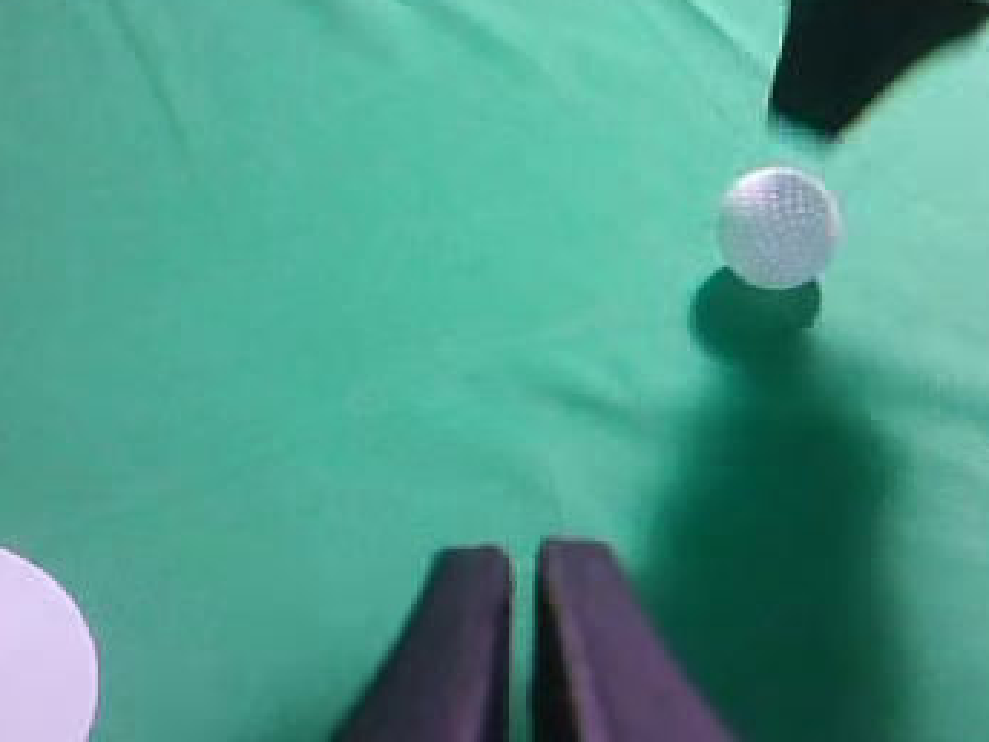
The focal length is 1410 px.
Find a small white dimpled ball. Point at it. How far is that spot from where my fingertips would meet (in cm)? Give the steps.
Where the fingertips would meet: pixel (529, 652), depth: about 12.0 cm
Small white dimpled ball: pixel (780, 214), depth: about 45.2 cm
Forward = object depth - fingertip depth = 45.2 - 12.0 = 33.2 cm
Right of the fingertips: about 8.6 cm
Down from the fingertips: about -5.3 cm
Total distance = sqrt(forward^2 + right^2 + down^2) = sqrt(33.2^2 + 8.6^2 + (-5.3)^2) = 34.7 cm
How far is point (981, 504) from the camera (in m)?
0.400
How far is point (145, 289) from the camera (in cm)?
51.0
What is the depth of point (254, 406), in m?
0.459
